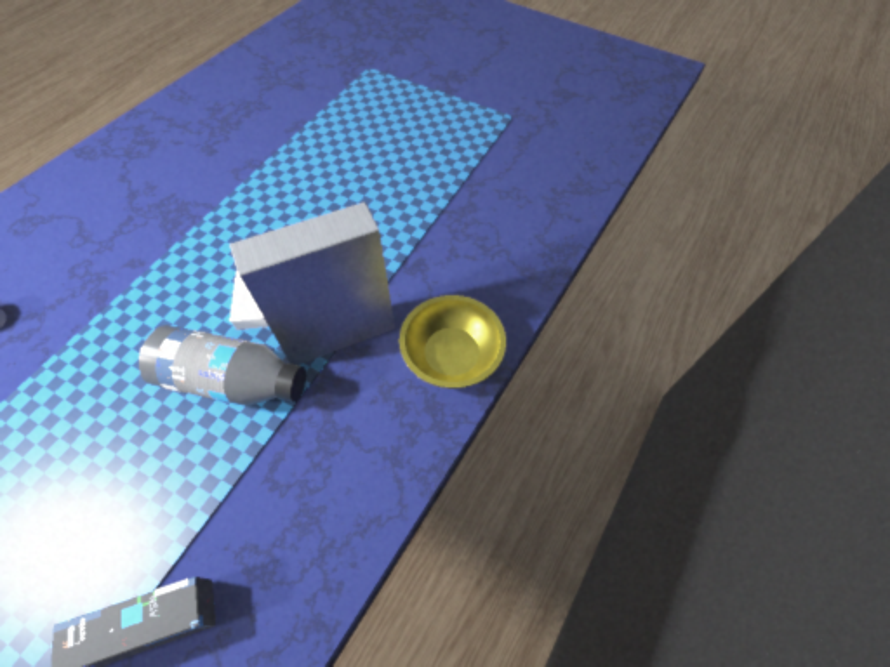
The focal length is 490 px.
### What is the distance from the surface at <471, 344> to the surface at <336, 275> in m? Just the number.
0.15

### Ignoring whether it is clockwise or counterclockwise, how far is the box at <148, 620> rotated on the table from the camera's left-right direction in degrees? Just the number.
18

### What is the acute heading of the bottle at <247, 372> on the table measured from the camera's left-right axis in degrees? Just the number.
13

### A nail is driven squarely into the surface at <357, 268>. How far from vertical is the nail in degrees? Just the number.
90

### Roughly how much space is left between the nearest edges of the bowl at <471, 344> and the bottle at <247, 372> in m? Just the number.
0.08

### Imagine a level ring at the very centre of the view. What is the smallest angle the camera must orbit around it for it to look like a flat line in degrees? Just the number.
59

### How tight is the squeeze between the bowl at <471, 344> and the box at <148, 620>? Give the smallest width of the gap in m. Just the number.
0.21

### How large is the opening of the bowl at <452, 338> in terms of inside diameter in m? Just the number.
0.08

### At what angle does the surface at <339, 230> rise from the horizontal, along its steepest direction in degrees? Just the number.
1

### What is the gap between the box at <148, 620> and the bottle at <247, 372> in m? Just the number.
0.12

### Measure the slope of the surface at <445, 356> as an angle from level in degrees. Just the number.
0

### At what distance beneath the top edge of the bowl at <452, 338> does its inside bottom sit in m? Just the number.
0.02

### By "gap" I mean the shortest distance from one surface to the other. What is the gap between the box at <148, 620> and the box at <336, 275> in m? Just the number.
0.17

